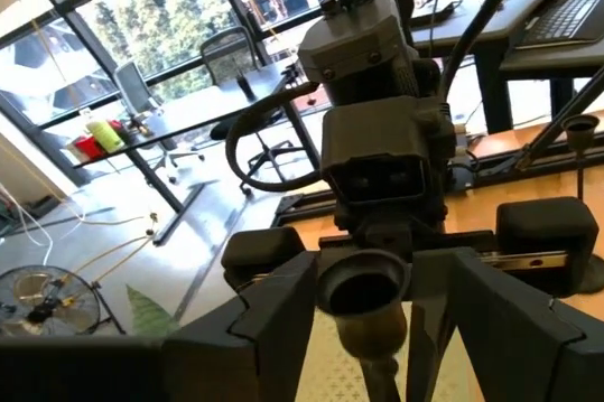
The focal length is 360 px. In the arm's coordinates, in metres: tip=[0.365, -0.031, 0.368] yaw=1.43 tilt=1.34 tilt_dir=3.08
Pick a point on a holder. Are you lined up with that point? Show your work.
Holder: pixel (365, 292)
Going straight down, the gripper lands at: (394, 296)
Gap right in the picture ≈ -0.010 m
Gap up in the picture ≈ 0.005 m
Picture right, in the arm's axes = (cos(yaw), sin(yaw)) = (cos(1.43), sin(1.43)) = (0.140, 0.990)
Picture up, in the arm's axes = (-sin(yaw), cos(yaw)) = (-0.990, 0.140)
Move = gap right * picture right + gap up * picture up = -0.010 * (0.140, 0.990) + 0.005 * (-0.990, 0.140) = (-0.006, -0.009) m
New position = tip + move = (0.365, -0.031) + (-0.006, -0.009) = (0.359, -0.040) m
Length of the move = sqrt((-0.006)^2 + (-0.009)^2) = 0.011 m
Lined up (within 0.02 m)? 0.011 < 0.02, so yes
